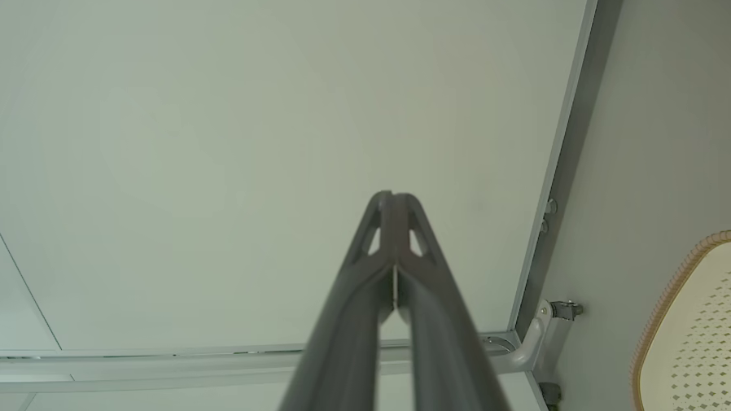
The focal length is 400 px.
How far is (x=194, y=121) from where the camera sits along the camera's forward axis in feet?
2.426

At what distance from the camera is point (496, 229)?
898 millimetres

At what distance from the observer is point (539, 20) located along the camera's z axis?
655mm

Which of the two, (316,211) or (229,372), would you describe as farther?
(229,372)

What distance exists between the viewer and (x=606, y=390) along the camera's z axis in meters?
0.790

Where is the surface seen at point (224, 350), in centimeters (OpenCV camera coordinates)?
(-36.7, 37.6, 108.1)

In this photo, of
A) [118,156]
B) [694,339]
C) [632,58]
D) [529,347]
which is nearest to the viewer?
[694,339]

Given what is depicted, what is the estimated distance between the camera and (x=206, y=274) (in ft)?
3.089

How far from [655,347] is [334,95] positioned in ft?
1.965

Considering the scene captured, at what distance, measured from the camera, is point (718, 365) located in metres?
0.458

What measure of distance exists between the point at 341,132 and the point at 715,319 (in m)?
0.609

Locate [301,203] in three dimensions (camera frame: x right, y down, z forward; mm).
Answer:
(-134, -5, 844)

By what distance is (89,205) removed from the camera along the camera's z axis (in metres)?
0.832

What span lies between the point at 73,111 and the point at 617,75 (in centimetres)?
99.7

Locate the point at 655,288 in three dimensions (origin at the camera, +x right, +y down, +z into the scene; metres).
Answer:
(0.469, 0.135, 0.633)

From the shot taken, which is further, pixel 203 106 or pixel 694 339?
pixel 203 106

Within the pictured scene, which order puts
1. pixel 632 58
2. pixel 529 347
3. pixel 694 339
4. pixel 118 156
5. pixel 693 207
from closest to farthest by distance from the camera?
pixel 694 339 → pixel 693 207 → pixel 632 58 → pixel 118 156 → pixel 529 347

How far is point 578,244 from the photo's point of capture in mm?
855

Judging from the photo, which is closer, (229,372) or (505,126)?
(505,126)

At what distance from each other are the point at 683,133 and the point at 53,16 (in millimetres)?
1009

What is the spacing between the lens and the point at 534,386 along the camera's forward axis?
0.930m

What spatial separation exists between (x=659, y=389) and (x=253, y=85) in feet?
2.440

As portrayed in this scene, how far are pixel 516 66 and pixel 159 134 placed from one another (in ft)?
2.216
